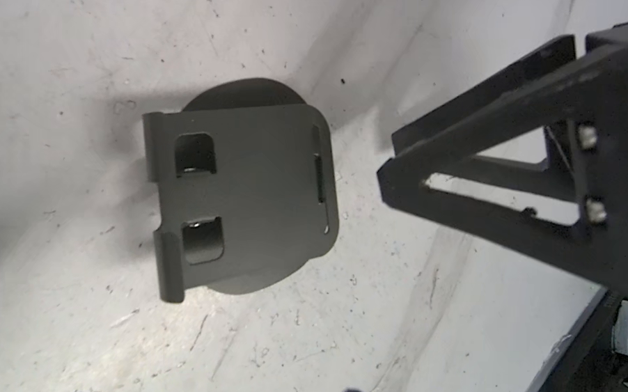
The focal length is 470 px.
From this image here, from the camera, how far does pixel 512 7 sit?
31.6 centimetres

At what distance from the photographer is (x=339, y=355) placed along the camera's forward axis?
0.24 metres

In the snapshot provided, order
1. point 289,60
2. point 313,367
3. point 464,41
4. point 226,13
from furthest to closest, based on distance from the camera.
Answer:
point 464,41
point 313,367
point 289,60
point 226,13

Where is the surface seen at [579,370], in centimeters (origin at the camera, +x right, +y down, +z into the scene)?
(16.3, 10.3, 37.0)

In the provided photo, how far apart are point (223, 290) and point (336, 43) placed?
0.383 ft

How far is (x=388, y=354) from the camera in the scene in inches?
10.22

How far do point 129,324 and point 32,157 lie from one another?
6.7 centimetres

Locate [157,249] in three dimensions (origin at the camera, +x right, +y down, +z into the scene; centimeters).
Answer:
(-5.1, 1.7, 14.8)

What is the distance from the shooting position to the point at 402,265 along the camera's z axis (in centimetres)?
26.3

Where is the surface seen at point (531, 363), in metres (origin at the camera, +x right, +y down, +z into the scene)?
(0.128, 0.096, 0.348)

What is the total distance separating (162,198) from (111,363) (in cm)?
6.1

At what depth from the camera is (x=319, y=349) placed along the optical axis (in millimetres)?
229

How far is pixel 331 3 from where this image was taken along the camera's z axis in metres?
0.22

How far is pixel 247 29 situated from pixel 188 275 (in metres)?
0.10

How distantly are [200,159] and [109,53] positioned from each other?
0.157 ft

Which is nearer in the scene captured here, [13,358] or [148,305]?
[13,358]

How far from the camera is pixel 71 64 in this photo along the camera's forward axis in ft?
0.47

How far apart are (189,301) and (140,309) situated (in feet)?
0.07

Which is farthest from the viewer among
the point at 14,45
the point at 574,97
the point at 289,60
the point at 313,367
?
the point at 313,367

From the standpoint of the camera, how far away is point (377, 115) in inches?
9.60

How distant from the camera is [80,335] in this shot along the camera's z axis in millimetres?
153

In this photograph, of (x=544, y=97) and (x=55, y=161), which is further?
(x=544, y=97)

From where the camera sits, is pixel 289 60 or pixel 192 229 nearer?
pixel 192 229
